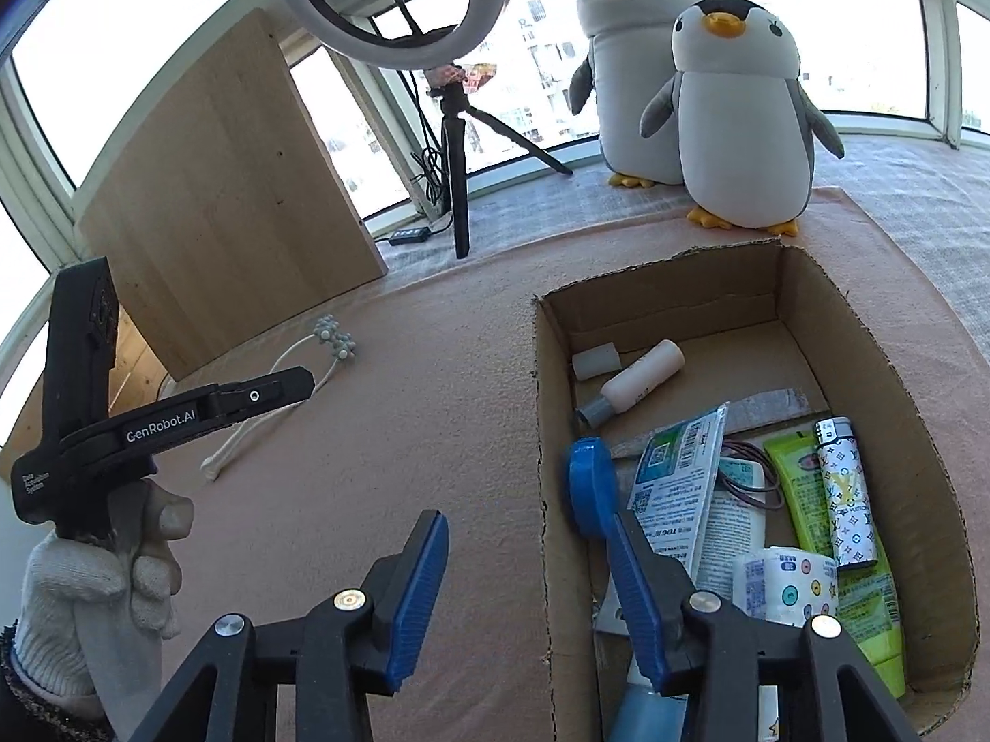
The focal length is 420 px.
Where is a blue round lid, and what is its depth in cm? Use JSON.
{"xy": [593, 485], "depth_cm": 17.8}
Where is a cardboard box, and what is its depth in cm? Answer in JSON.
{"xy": [756, 315], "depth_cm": 24.7}
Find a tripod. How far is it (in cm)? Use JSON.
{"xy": [453, 100], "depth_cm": 35.7}
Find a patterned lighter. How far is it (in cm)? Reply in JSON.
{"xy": [839, 460], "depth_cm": 16.5}
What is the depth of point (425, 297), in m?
0.413
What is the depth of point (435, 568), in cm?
9.8
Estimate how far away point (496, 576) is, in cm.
22.3
